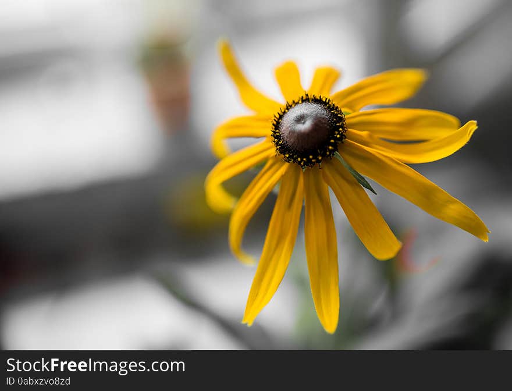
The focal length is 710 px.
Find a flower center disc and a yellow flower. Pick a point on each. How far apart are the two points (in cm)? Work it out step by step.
Flower center disc: pixel (308, 130), depth ≈ 15.6 cm
Yellow flower: pixel (316, 171), depth ≈ 16.2 cm
Gap in the image plane ≈ 0.9 cm
Depth gap = 16.2 − 15.6 = 0.6 cm
Straight-line distance = √(gap in the image plane² + depth gap²) = √(0.9² + 0.6²) = 1.1 cm
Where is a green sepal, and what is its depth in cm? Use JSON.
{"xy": [355, 173], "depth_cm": 16.1}
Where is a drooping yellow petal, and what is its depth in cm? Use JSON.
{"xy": [321, 249], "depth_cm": 15.7}
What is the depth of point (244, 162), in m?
0.169
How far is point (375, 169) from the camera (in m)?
0.157
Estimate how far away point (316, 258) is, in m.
0.157
